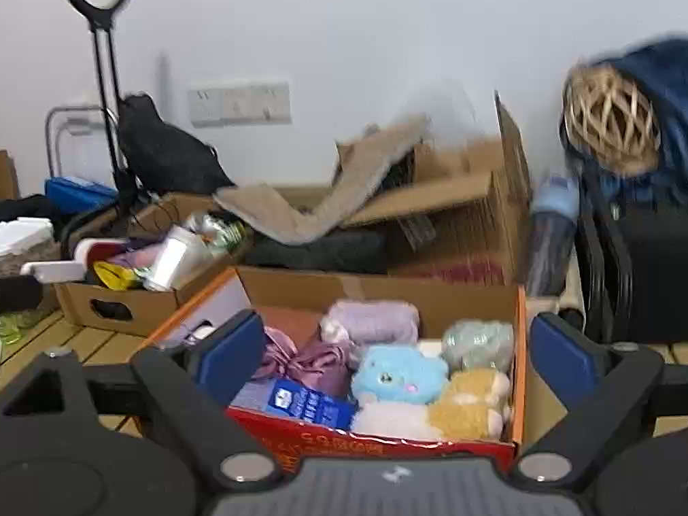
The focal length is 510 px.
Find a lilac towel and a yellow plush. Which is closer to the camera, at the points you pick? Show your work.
Lilac towel: at (374, 321), depth: about 49.2 cm
Yellow plush: at (470, 403), depth: about 35.5 cm
Depths: 35.5 < 49.2
Answer: yellow plush
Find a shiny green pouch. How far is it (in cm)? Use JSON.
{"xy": [476, 338], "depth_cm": 44.1}
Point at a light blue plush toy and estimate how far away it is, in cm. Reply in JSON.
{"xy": [398, 374], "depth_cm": 42.4}
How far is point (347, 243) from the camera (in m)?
0.587
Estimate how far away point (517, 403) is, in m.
0.329
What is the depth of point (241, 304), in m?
0.553
